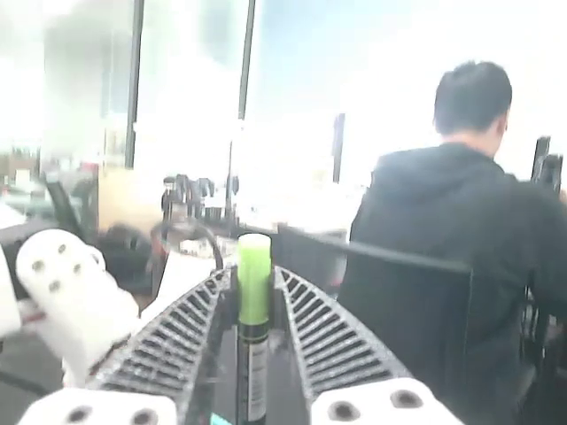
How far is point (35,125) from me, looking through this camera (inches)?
96.2
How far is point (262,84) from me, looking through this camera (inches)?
121.7
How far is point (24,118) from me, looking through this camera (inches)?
94.5
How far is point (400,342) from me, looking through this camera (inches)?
29.2
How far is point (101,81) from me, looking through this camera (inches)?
105.2
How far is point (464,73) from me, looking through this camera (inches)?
33.2
